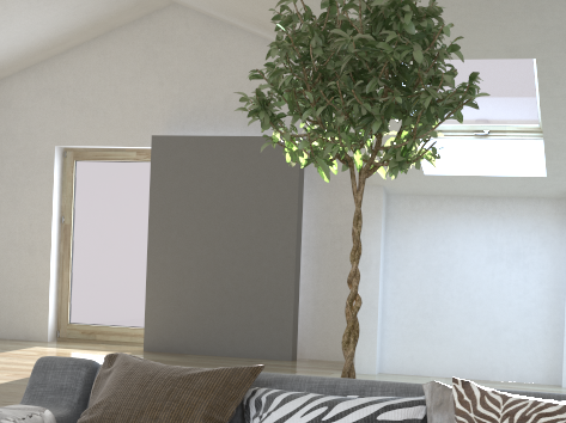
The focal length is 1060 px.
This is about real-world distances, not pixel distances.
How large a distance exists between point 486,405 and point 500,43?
4983mm

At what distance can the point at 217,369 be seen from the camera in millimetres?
3085

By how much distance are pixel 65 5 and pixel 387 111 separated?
7902mm

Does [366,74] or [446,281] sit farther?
[446,281]

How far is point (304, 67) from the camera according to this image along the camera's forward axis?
135 inches

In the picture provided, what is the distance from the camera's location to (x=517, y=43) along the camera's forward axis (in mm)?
7243

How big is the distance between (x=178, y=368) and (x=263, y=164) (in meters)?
7.65

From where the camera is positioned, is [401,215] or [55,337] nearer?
[401,215]

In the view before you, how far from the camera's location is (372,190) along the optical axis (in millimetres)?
9659

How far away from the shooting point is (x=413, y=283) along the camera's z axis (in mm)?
9677

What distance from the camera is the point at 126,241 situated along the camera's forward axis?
1171 centimetres

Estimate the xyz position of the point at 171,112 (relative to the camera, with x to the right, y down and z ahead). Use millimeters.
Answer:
(-1178, -1041, 11392)

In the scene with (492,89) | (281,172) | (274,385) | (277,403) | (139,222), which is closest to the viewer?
(277,403)

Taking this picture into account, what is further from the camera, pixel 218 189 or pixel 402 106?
pixel 218 189

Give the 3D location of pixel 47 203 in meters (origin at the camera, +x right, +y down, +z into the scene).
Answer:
(-2.58, -0.08, 11.77)

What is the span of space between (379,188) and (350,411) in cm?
685

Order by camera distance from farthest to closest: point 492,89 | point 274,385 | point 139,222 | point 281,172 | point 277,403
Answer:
point 139,222 > point 281,172 > point 492,89 > point 274,385 > point 277,403

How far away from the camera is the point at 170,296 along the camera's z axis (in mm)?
10951

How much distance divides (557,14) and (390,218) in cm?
328

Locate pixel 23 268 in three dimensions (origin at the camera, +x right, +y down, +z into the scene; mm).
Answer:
(-2867, 634, 11821)

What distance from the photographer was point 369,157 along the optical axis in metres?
3.73

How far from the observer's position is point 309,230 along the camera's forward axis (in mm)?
10870

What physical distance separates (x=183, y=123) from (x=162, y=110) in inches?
11.3
